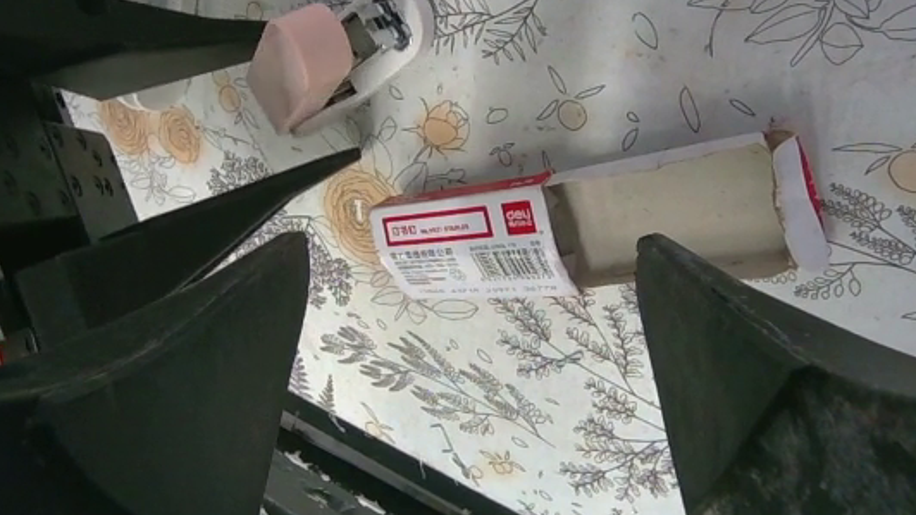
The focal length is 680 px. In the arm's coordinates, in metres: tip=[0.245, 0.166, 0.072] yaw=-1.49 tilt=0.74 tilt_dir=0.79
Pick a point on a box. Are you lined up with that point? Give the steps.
Box: at (550, 233)
Spot straight below the gripper: (575, 168)
Error right in the image ≈ -0.002 m
Error up in the image ≈ -0.017 m
Image right, in the arm's axes = (cos(yaw), sin(yaw)) = (cos(-1.49), sin(-1.49)) = (0.081, -0.997)
Image up, in the arm's axes = (-sin(yaw), cos(yaw)) = (0.997, 0.081)
Move = error right * image right + error up * image up = -0.002 * (0.081, -0.997) + (-0.017) * (0.997, 0.081) = (-0.017, 0.001) m
New position = tip + move = (0.245, 0.166) + (-0.017, 0.001) = (0.228, 0.167) m
Distance to move = sqrt((-0.017)^2 + 0.001^2) = 0.017 m
Lined up (within 0.02 m)? 0.017 < 0.02, so yes
